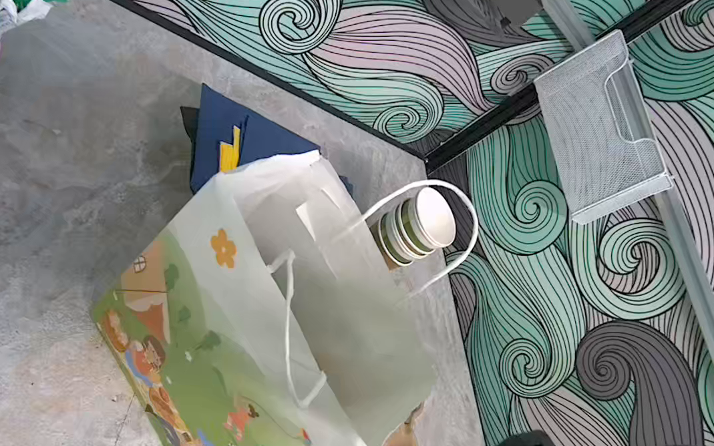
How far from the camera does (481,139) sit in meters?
1.07

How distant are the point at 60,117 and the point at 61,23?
0.12 m

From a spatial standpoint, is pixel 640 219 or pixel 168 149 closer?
pixel 168 149

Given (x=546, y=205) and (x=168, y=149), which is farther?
(x=546, y=205)

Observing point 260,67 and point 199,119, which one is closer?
point 199,119

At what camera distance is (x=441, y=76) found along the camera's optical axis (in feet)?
3.08

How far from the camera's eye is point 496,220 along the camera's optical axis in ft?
3.28

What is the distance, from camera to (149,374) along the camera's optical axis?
1.340ft

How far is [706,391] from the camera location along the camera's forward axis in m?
0.68

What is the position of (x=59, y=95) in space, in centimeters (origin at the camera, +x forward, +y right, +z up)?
(53.6, -33.3, 12.9)

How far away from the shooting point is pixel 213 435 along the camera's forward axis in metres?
0.38

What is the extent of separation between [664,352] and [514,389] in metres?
0.28

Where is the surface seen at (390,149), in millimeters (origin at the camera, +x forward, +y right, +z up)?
(1002, 72, 140)

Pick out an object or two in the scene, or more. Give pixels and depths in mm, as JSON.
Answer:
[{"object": "bag", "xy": [217, 382], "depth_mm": 350}]

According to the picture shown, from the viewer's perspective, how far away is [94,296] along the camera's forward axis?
46.5 cm

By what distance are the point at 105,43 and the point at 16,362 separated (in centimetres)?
38.9

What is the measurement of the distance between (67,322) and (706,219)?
2.987ft

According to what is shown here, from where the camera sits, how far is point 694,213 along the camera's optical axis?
2.447 feet
